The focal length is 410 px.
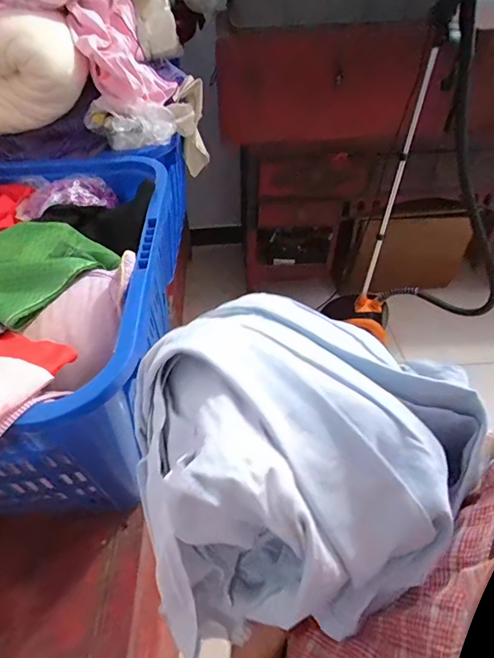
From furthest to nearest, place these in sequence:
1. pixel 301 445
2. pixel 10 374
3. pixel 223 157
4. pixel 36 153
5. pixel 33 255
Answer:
pixel 223 157 > pixel 36 153 > pixel 33 255 > pixel 10 374 > pixel 301 445

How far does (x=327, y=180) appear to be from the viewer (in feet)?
5.038

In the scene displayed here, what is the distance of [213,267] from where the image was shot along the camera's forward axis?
7.725 ft

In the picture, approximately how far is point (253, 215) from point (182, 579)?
1.541 metres

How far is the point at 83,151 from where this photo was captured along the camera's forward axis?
0.773 m

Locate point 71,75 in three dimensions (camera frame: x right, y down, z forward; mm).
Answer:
(-311, -450, 698)

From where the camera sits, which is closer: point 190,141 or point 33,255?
point 33,255

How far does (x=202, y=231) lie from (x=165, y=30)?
1058mm

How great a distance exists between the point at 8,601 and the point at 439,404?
72.0 cm

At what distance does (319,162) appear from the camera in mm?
1478

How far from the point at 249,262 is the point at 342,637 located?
1632 millimetres

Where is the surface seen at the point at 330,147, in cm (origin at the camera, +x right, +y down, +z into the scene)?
(29.1, -63.7, 142.3)

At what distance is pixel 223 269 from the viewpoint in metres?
2.345

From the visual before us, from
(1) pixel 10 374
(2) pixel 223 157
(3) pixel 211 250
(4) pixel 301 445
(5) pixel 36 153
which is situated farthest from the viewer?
(3) pixel 211 250

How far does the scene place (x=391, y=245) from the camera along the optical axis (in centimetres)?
178.1

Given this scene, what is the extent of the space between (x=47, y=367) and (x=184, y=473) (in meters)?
0.282

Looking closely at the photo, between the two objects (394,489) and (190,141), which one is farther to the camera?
(190,141)

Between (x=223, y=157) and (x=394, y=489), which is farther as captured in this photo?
(x=223, y=157)

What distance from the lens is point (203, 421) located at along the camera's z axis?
231 mm

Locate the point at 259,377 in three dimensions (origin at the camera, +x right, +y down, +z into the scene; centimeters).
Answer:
(0.8, 3.1, 26.5)

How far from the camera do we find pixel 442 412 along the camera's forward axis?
33.3cm

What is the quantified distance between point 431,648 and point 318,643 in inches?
3.88

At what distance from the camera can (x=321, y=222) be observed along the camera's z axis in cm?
166.9
